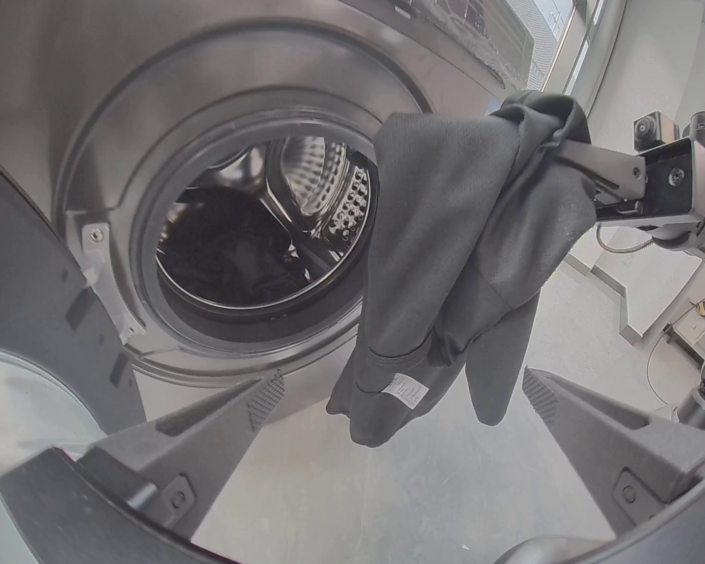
The scene depth at the spot at pixel (259, 47) is 13.3 centimeters.
Between the spot at pixel (571, 361) and the drum at pixel (221, 251), the object deeper in the scene is the spot at pixel (571, 361).
Along the camera's viewing axis, the spot at pixel (314, 254) is 58.6 centimeters out.
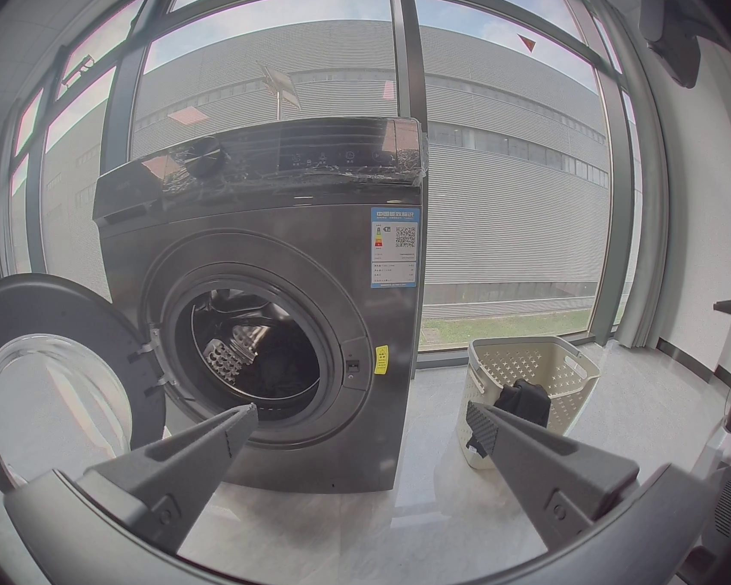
The scene depth at the beige laundry basket at pixel (546, 364) is 64.9 centimeters.
Between the grey washing machine at pixel (289, 248) and the black garment at pixel (525, 398), the object deeper in the scene is the black garment.
Along the camera's viewing axis, the spot at pixel (388, 361) is 35.3 centimeters out.
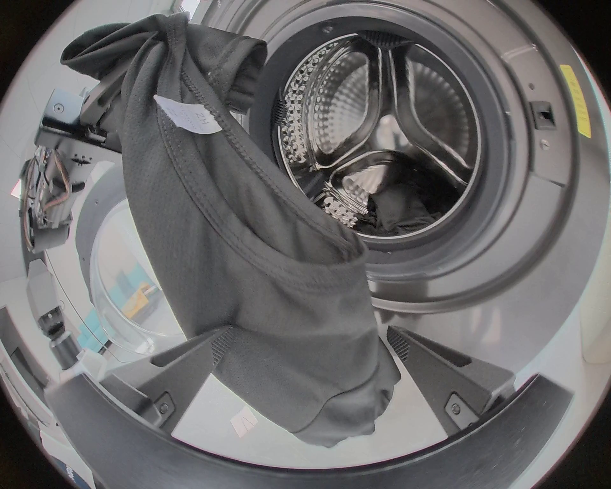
The scene depth at the spot at pixel (431, 274) is 16.7 centimeters.
Between the spot at pixel (260, 126) and the spot at pixel (439, 204), the object deeper in the scene is the spot at pixel (439, 204).
Along the camera's viewing axis, the spot at pixel (275, 112) is 21.5 centimeters out.
